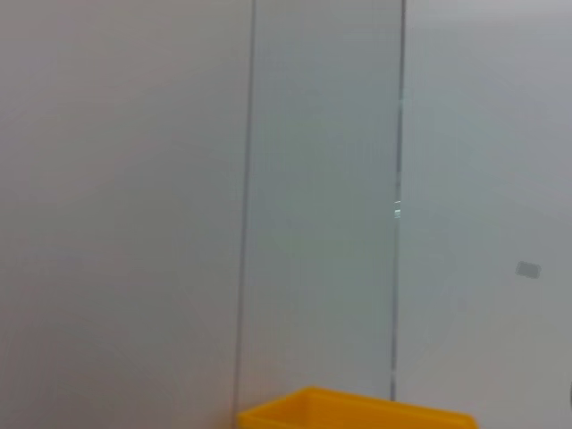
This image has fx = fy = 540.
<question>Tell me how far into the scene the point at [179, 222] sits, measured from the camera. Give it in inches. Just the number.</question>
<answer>19.5</answer>
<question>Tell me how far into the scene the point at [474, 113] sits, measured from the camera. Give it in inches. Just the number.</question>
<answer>33.8</answer>
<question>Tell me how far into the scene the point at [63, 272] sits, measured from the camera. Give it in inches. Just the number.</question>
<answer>15.7</answer>
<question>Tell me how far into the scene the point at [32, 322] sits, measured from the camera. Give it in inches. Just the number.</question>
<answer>15.0</answer>
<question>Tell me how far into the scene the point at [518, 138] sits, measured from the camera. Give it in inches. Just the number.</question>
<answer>32.6</answer>
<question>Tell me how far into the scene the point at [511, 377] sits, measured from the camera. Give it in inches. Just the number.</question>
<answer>31.9</answer>
